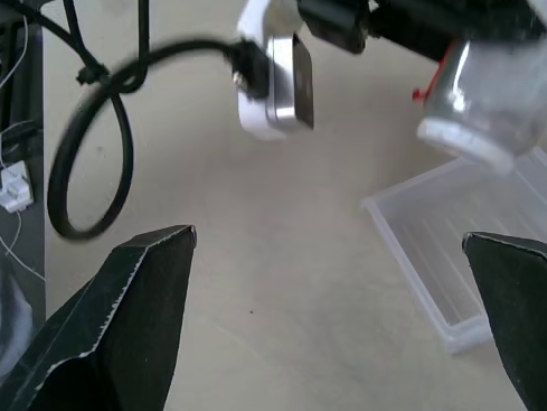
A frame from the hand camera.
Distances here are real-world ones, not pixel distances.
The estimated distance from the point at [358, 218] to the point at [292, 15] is 148 mm.
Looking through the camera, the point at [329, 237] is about 297 mm away.
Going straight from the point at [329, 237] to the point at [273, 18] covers 155 mm.
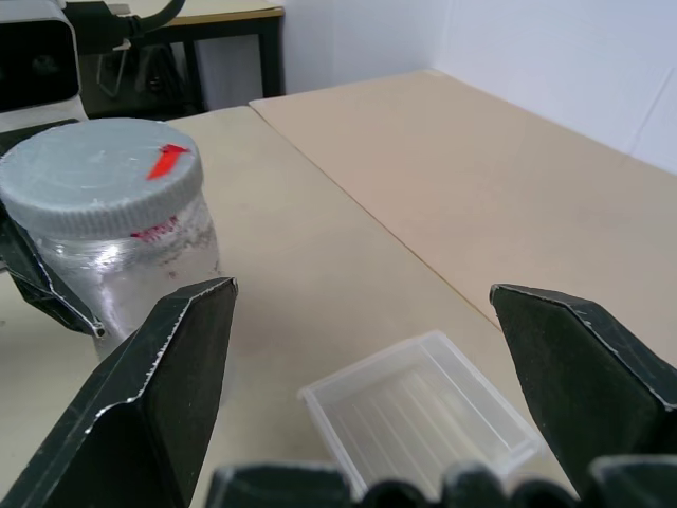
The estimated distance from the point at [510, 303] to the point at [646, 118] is 638 mm.
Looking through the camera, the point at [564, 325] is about 74 mm away.
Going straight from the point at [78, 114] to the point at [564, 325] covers 195 mm.
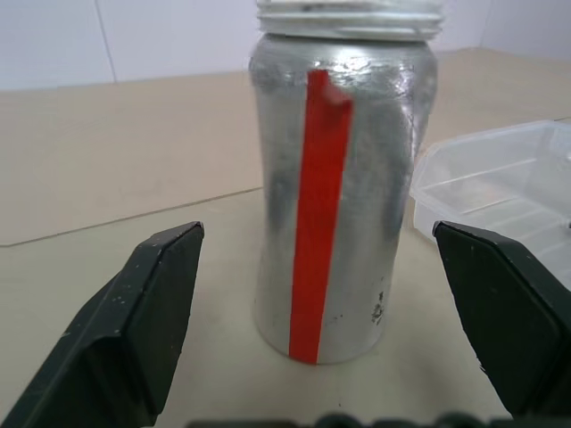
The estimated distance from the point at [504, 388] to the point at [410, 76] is 68 mm.
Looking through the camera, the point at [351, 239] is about 95 mm away.
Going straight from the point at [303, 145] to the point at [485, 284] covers 51 mm.
